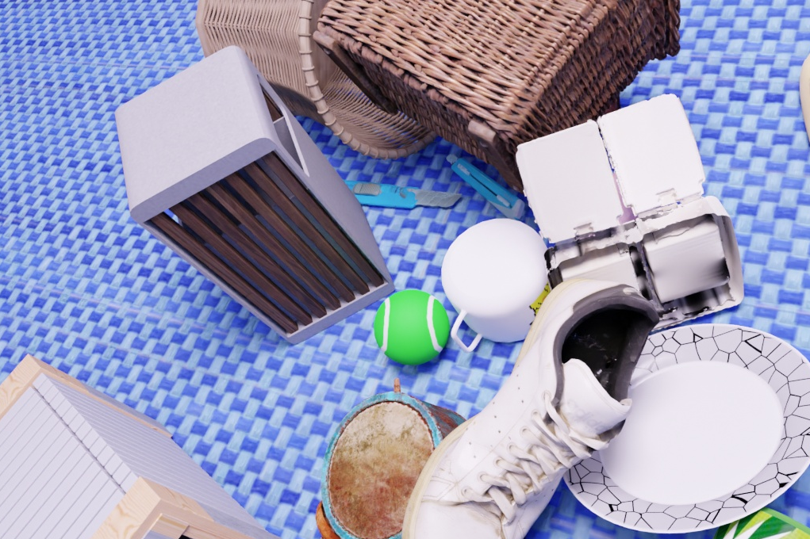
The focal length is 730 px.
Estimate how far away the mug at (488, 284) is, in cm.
62.0
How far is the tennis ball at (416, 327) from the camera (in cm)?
62.8
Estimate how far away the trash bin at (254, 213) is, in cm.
63.1
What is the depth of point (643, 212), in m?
0.525
